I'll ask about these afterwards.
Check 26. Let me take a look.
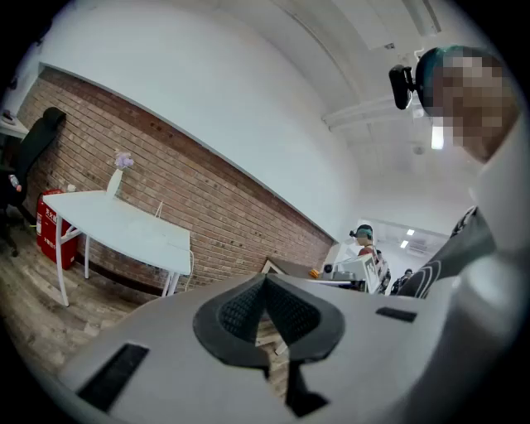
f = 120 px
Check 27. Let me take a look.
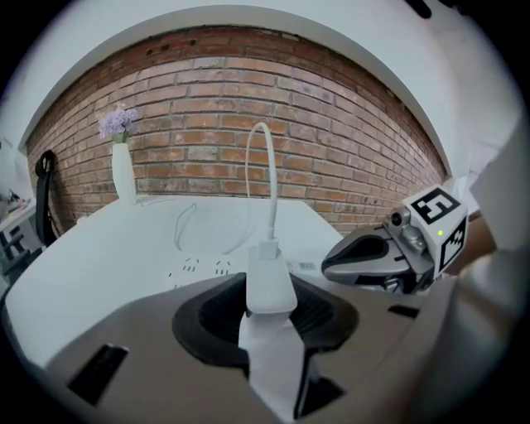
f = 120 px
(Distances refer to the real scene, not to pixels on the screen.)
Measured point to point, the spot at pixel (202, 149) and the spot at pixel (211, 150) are 1.3 inches apart.
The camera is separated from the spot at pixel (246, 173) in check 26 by 42.6 inches.
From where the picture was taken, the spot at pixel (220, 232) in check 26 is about 45.0 inches away.
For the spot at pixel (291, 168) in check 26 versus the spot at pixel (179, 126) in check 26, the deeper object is the spot at pixel (291, 168) in check 26.
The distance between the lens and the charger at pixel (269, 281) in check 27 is 3.3 inches.
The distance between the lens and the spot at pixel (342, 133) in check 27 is 17.3 inches.
